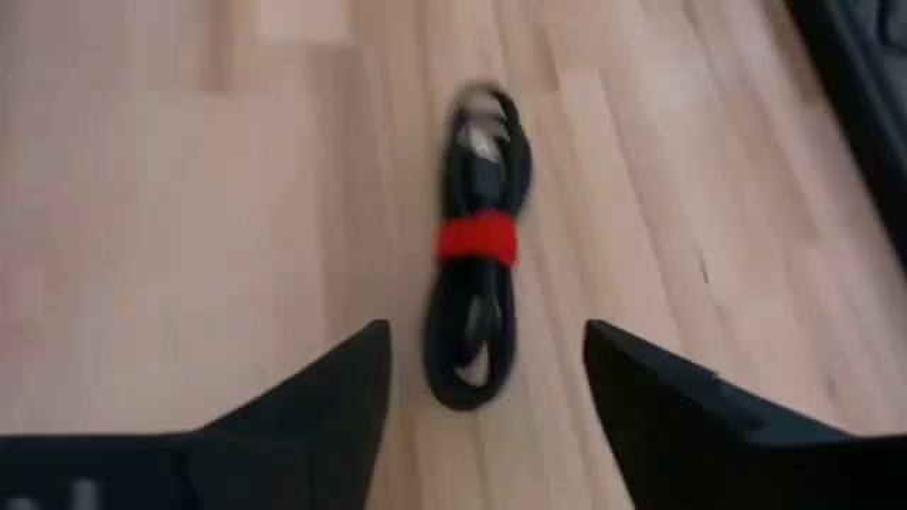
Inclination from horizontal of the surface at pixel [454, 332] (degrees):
10
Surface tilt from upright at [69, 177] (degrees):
90
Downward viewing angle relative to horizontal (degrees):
70
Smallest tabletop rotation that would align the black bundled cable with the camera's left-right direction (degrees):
81
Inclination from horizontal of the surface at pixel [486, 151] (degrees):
25
